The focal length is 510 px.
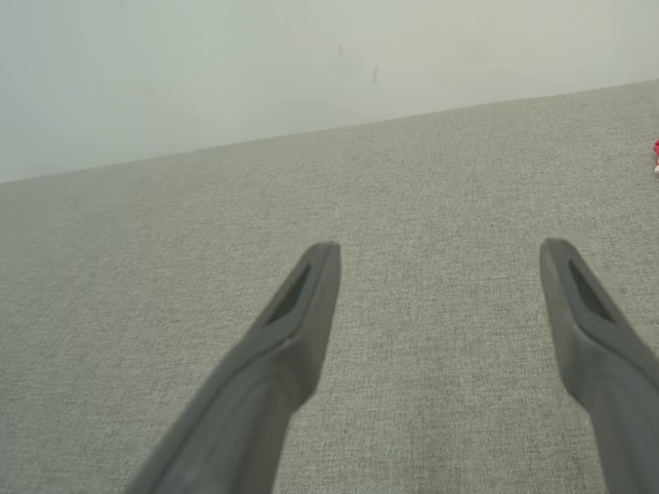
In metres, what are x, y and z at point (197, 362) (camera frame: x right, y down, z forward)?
(-0.062, 0.056, 0.269)

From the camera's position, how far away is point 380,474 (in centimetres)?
19.0

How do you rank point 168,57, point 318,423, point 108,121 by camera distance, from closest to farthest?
point 318,423 → point 168,57 → point 108,121

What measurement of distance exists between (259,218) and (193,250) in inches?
1.79

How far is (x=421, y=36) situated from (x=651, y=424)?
57.5 centimetres

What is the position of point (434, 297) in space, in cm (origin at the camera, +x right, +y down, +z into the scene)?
(5.1, 2.5, 24.6)

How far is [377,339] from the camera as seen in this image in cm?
23.8

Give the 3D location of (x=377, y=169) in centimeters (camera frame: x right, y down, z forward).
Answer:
(3.5, -5.8, 37.2)

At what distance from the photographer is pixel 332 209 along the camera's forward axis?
34.0 cm

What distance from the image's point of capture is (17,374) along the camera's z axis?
0.309 meters

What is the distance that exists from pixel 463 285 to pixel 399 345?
0.046 metres

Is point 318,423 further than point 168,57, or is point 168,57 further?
point 168,57

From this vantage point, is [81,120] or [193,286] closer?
[193,286]

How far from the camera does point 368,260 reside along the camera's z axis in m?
0.285

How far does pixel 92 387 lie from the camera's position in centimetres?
28.1

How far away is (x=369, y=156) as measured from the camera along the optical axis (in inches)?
15.62

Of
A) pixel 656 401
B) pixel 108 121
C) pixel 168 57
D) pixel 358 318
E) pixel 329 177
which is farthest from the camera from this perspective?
pixel 108 121

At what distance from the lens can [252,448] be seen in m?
0.075

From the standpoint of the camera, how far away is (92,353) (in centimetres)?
30.2

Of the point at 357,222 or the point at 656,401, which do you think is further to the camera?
the point at 357,222

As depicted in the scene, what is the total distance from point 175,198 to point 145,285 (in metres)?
0.113

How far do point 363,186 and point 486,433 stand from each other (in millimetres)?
208

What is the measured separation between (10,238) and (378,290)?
1.097 ft
